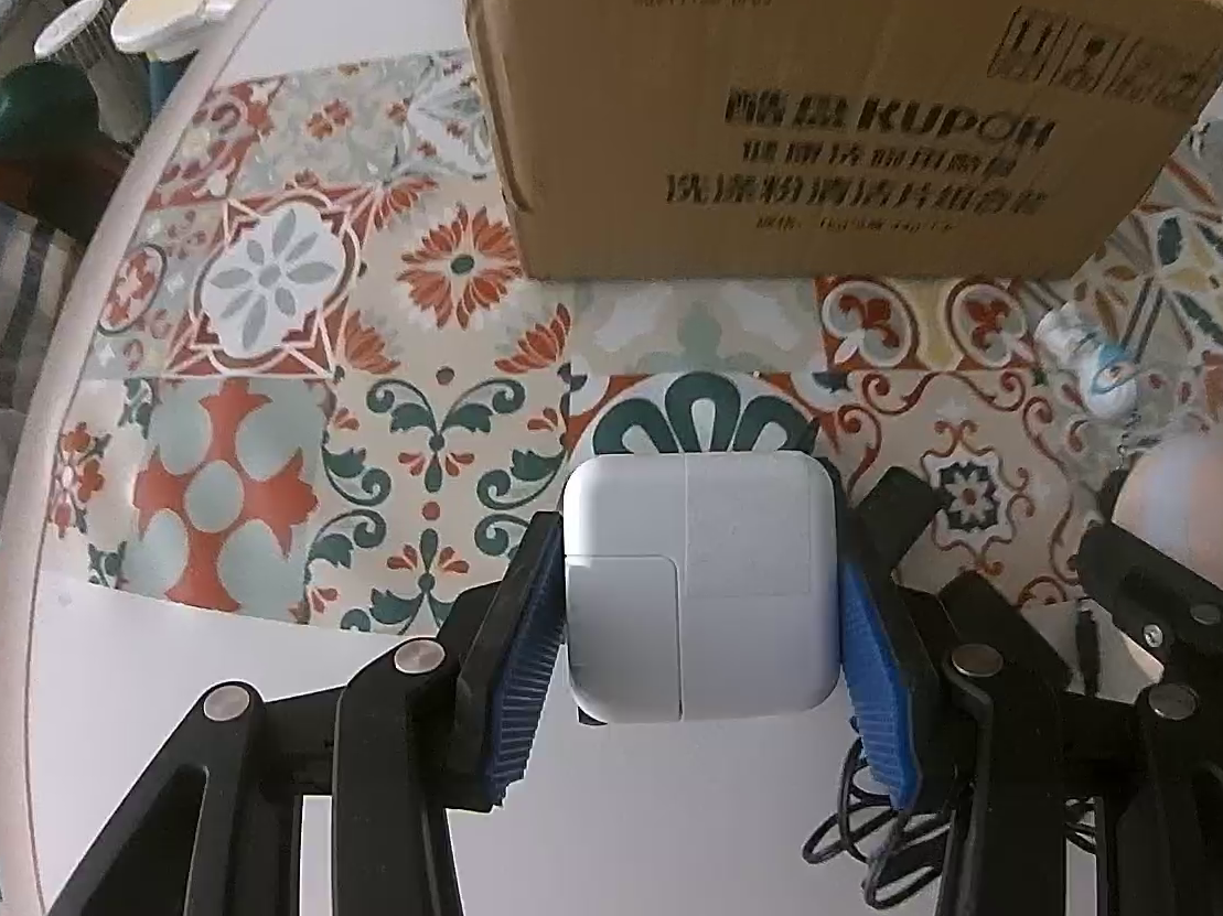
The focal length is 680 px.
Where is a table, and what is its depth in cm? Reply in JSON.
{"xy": [663, 880], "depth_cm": 15.7}
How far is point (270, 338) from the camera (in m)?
0.23
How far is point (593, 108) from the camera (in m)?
0.17
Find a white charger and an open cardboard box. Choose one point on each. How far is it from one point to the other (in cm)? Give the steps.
White charger: pixel (697, 585), depth: about 9.6 cm
Open cardboard box: pixel (815, 76), depth: about 16.3 cm
Offset in the image plane: about 11.1 cm
Depth offset = 16.3 - 9.6 = 6.7 cm
Straight-line distance = sqrt(offset in the image plane^2 + depth offset^2) = sqrt(11.1^2 + 6.7^2) = 13.0 cm
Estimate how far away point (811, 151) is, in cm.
19.0
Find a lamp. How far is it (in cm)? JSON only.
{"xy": [1207, 531], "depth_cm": 12.4}
